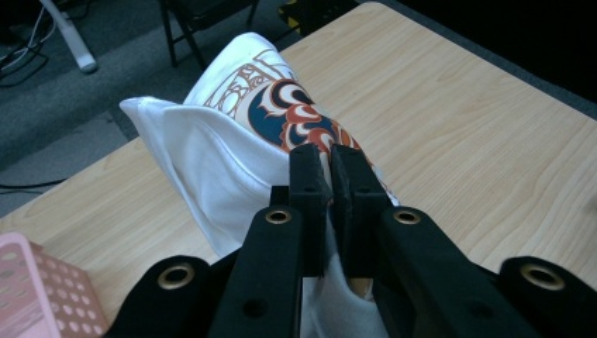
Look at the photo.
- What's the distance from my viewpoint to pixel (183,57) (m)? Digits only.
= 1.377
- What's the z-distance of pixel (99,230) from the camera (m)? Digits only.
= 0.323
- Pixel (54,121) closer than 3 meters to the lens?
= Yes.
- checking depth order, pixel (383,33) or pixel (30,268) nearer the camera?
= pixel (30,268)
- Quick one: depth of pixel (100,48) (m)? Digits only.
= 1.448
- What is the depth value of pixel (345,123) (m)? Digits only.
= 0.376
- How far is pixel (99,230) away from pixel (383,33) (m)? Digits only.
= 0.454
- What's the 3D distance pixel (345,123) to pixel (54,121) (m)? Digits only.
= 1.357
